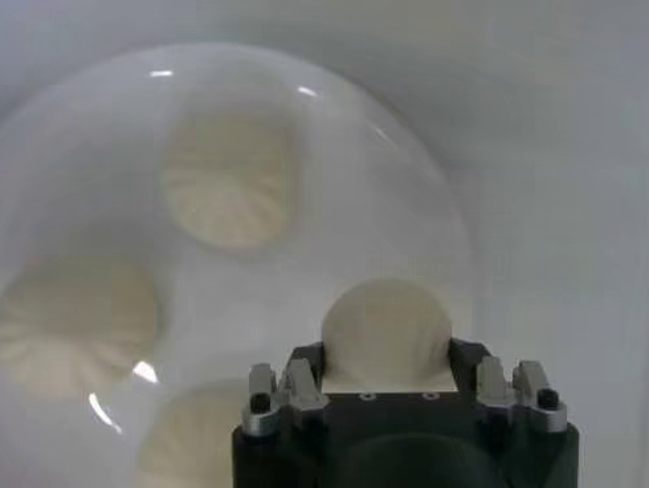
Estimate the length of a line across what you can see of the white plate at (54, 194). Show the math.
Real size: about 19.4 cm
Edges: (91, 70), (226, 377)
Size in pixels = sqrt((226 - 91)^2 + (377 - 70)^2) = 335 px
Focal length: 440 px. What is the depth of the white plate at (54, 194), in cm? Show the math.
Distance = focal length * real size / size in pixels = 440 * 19.4 / 335 = 25.5 cm
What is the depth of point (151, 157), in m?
0.26
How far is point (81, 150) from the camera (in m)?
0.24
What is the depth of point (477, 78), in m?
0.32
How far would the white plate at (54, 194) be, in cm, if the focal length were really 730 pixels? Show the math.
Distance = focal length * real size / size in pixels = 730 * 19.4 / 335 = 42.3 cm
